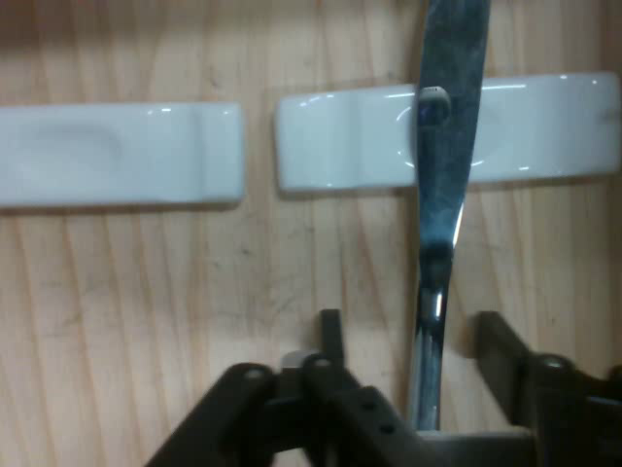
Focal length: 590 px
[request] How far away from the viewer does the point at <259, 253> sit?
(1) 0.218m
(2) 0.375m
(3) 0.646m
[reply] (1)
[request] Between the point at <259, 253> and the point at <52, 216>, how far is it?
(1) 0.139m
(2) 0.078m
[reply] (2)
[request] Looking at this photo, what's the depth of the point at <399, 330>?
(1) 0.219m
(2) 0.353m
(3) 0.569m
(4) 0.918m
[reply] (1)
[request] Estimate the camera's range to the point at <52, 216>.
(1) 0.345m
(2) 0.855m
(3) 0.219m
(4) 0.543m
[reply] (3)
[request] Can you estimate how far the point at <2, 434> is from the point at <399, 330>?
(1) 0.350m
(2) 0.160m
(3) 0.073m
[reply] (2)
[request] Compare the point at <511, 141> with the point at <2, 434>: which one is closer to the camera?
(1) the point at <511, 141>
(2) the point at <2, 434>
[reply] (1)
